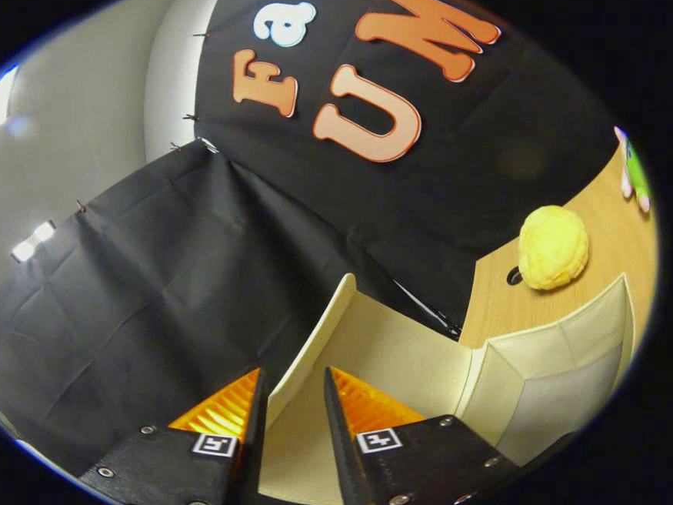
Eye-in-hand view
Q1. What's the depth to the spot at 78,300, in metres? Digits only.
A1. 0.475

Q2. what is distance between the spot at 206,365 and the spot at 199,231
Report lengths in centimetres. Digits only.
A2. 51.6

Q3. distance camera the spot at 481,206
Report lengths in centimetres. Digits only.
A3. 64.2

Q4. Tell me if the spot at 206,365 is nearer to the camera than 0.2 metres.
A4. no

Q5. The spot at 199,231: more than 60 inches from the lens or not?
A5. no

